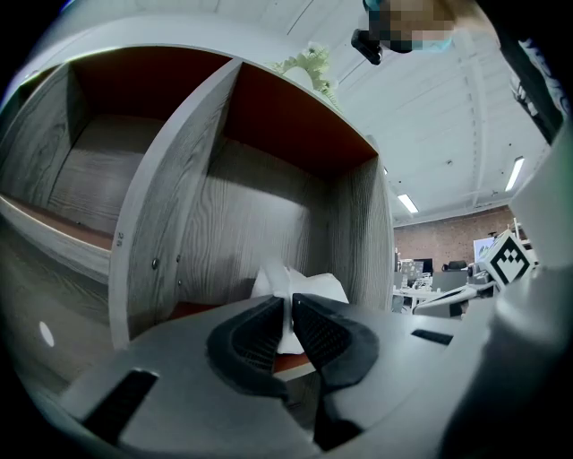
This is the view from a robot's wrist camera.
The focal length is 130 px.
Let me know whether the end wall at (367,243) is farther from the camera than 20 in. no
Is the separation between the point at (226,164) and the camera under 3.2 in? no
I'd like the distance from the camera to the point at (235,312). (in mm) 77 mm
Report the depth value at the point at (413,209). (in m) 2.853 m
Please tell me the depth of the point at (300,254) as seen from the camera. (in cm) 23.6 cm
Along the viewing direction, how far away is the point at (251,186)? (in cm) 20.8 cm
